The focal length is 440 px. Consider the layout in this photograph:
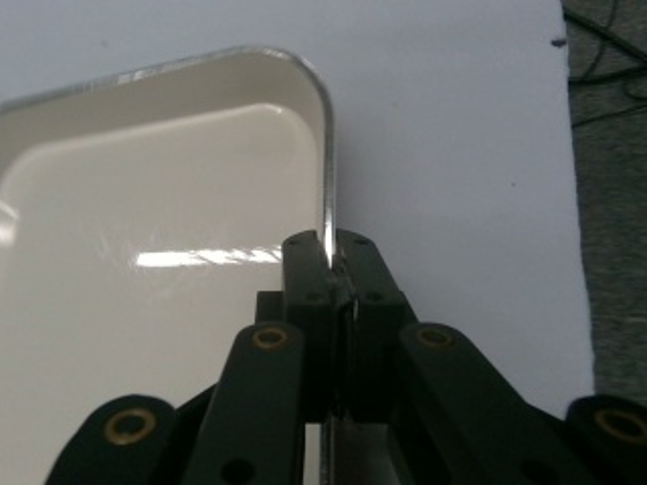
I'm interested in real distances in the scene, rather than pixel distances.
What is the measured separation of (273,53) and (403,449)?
3.53 inches

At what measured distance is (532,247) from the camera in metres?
0.11

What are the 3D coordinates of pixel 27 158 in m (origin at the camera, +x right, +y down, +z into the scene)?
(-0.118, -0.033, 0.164)

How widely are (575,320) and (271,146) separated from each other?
89 mm

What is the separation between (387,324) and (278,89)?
0.08m

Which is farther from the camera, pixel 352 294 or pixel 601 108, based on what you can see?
pixel 601 108

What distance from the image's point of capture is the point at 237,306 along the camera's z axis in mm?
123

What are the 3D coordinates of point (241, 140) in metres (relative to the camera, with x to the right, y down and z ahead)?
(-0.026, -0.032, 0.136)

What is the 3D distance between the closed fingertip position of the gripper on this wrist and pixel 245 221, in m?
0.03

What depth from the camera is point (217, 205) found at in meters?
0.14

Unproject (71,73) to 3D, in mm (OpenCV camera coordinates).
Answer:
(-105, -71, 174)

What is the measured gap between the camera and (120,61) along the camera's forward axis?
16.9 centimetres

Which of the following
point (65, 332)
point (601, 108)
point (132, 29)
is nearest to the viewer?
point (65, 332)

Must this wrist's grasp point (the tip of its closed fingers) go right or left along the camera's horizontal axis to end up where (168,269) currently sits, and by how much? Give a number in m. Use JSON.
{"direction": "left", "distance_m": 0.048}

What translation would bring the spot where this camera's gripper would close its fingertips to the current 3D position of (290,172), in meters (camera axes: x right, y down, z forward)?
(-0.009, -0.026, 0.013)

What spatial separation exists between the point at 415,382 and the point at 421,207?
68 mm

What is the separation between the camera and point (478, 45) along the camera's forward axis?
13.2 cm

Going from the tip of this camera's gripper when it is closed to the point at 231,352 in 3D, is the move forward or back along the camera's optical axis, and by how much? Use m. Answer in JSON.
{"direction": "back", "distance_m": 0.047}

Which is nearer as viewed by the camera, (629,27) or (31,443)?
(31,443)

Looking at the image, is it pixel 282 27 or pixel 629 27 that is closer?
pixel 282 27

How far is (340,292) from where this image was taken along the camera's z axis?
0.08 metres

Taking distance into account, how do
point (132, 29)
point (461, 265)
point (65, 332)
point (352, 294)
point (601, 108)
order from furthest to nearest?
point (601, 108), point (132, 29), point (65, 332), point (461, 265), point (352, 294)

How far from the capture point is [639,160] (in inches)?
30.87

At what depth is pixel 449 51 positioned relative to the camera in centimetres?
13.4

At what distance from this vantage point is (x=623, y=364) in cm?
69.9

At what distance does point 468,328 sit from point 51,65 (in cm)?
19.3

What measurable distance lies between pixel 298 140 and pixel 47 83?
127mm
